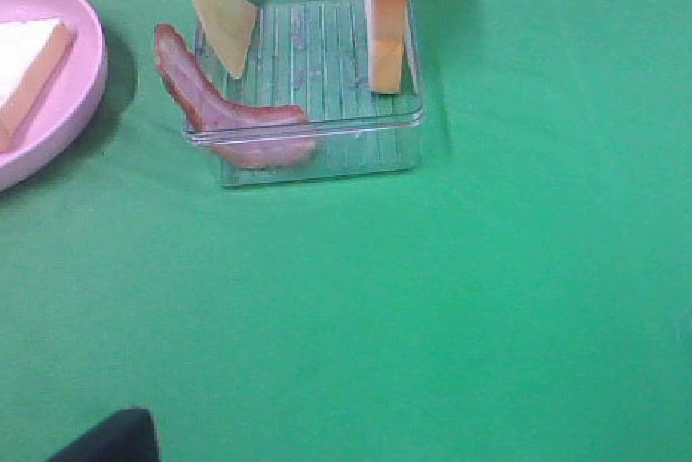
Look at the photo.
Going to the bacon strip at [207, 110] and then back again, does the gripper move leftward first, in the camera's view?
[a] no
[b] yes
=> b
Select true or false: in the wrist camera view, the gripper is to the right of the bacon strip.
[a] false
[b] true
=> b
